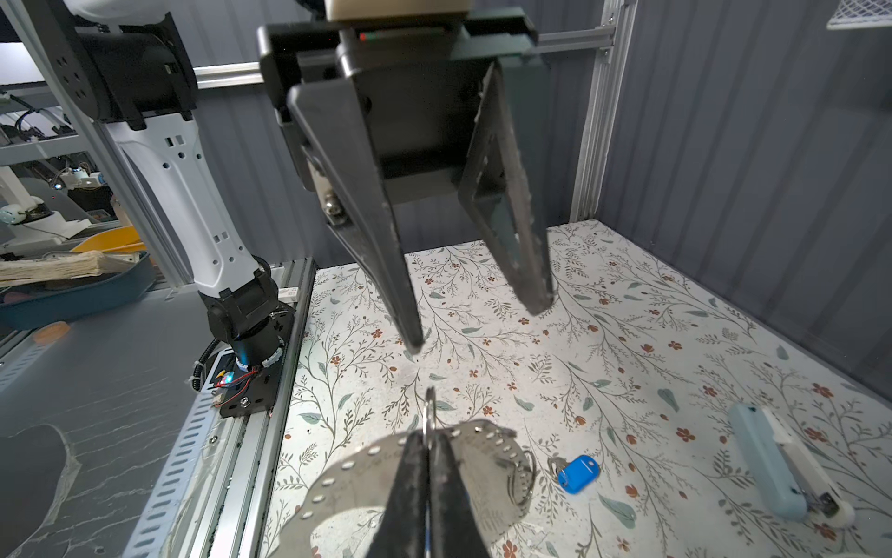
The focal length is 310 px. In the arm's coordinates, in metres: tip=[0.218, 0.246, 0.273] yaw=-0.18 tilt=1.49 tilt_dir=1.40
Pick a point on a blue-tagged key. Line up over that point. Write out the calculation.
Blue-tagged key: at (583, 469)
Spot straight below the gripper: (426, 450)
Gap right in the picture ≈ 0.152 m
Gap up in the picture ≈ 0.123 m (measured in the arm's xy plane; from this camera angle, the point appears below the landing spot)
Picture right, in the arm's axes = (cos(yaw), sin(yaw)) = (cos(-0.18), sin(-0.18)) = (0.984, -0.179)
Picture up, in the arm's axes = (-sin(yaw), cos(yaw)) = (0.179, 0.984)
Move = gap right * picture right + gap up * picture up = 0.152 * (0.984, -0.179) + 0.123 * (0.179, 0.984) = (0.172, 0.094) m
Target = tip + move = (0.218, 0.246) + (0.172, 0.094) = (0.390, 0.340) m
Length of the move = sqrt(0.172^2 + 0.094^2) = 0.196 m
Lined up before moving (within 0.02 m)? 0.196 >= 0.02, so no
